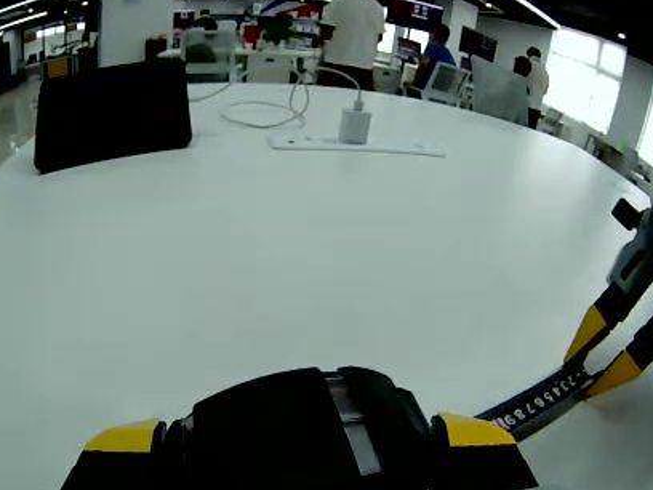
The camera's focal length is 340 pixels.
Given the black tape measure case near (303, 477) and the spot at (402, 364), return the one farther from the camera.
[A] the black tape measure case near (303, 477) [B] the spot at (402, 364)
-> B
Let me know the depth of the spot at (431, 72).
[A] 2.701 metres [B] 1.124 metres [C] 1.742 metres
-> A
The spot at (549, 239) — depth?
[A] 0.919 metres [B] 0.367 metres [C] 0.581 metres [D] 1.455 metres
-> B
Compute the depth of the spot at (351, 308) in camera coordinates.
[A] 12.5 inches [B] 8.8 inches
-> B
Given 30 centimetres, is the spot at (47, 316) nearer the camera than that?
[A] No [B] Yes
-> B
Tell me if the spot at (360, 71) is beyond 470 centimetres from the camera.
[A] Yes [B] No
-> B
